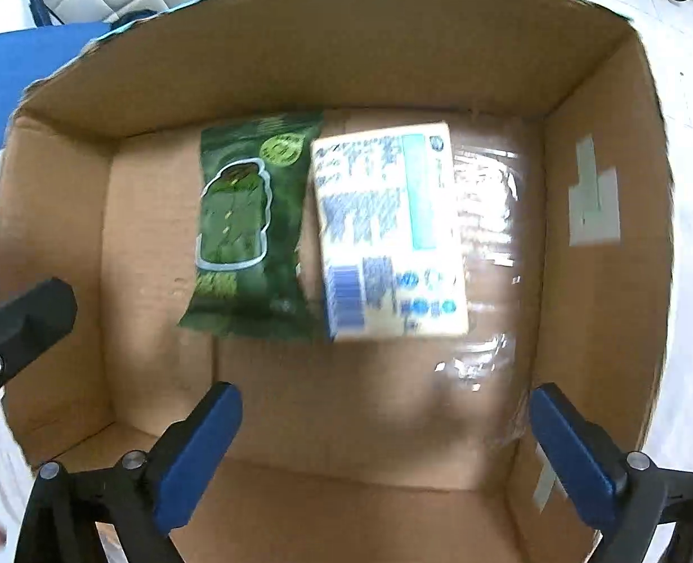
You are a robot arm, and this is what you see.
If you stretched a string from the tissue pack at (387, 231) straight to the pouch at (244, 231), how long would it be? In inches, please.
Somewhere around 2.9 in.

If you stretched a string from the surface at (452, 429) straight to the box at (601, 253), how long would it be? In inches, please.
Somewhere around 4.7 in.

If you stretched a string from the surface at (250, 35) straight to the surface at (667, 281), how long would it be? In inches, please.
Somewhere around 6.9 in.

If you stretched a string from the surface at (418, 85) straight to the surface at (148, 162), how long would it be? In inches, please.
Somewhere around 7.1 in.

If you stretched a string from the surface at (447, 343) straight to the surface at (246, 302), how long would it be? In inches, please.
Somewhere around 4.1 in.

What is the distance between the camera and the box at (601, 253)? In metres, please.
About 0.115 m.

